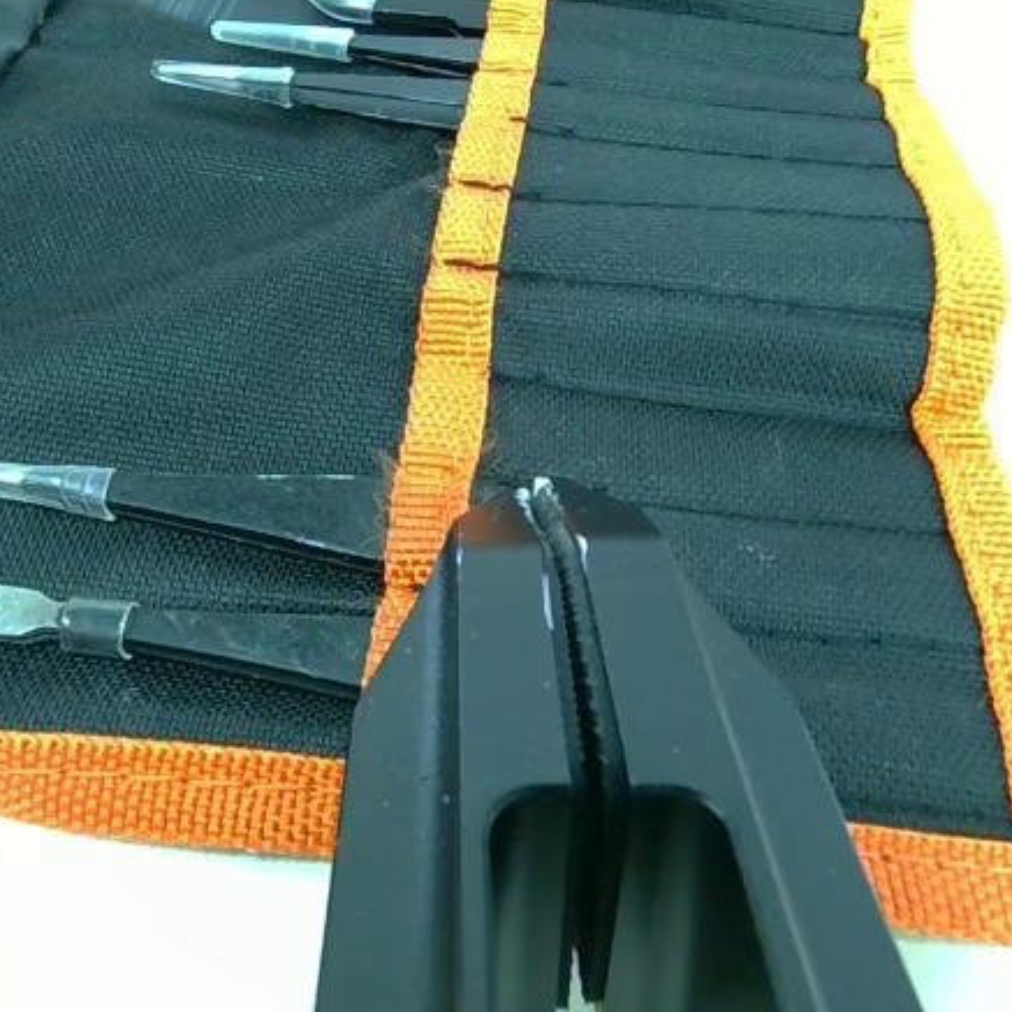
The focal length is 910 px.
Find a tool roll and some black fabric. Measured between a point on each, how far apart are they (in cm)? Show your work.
Tool roll: pixel (691, 276), depth ≈ 11.9 cm
Black fabric: pixel (712, 339), depth ≈ 11.5 cm
Offset in the image plane ≈ 0.9 cm
Depth offset = 11.9 − 11.5 = 0.4 cm
Total distance = √(offset in the image plane² + depth offset²) = √(0.9² + 0.4²) = 1.0 cm
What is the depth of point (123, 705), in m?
0.093
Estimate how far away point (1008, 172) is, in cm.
13.2
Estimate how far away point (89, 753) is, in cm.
9.4
